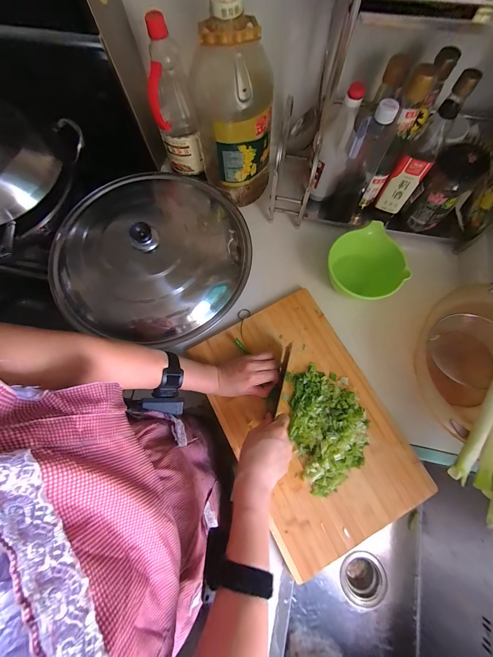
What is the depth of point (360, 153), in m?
0.477
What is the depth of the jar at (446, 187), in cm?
50.2
